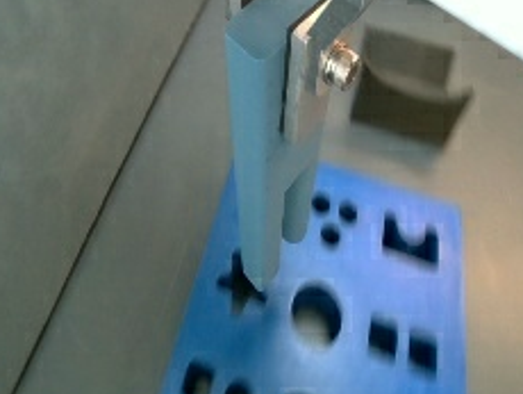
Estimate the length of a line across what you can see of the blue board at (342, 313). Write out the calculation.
Physical size ~ 23.4 cm
Endpoints: (187, 313), (462, 313)
Size in the image = 462 - 187 = 275 px
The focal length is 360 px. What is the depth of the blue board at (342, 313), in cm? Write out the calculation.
Depth = focal length * physical size / size in the image = 360 * 23.4 / 275 = 30.6 cm
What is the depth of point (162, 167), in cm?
42.4
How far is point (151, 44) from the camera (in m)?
0.470
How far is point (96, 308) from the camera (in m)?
0.351
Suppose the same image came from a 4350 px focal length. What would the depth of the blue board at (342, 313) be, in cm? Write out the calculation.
Depth = focal length * physical size / size in the image = 4350 * 23.4 / 275 = 370.1 cm
